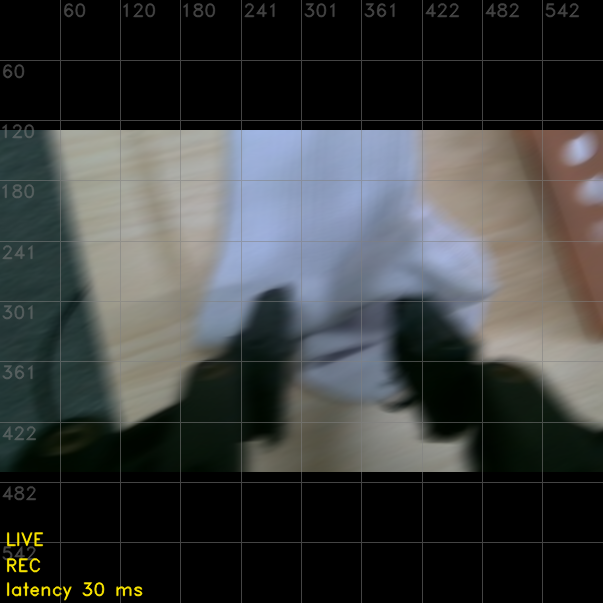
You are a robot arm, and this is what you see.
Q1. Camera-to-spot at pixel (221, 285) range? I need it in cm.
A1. 13.0 cm or so.

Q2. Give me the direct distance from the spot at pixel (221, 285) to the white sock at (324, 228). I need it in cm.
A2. roughly 4.4 cm

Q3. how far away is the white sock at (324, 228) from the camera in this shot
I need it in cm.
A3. 13.1 cm, roughly.

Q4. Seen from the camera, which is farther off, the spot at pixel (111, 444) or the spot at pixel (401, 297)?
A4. I think the spot at pixel (401, 297).

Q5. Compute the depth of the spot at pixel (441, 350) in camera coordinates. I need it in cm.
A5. 7.3 cm or so.

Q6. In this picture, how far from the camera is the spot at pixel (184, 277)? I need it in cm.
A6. 13.2 cm or so.

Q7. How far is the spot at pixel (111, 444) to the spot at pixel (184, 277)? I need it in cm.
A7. Around 8.1 cm, point to point.

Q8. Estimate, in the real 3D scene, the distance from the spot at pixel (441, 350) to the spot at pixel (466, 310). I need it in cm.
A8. 5.7 cm or so.

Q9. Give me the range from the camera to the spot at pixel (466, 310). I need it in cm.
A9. About 12.1 cm.

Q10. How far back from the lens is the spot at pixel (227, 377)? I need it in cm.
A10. I'd say 6.9 cm.

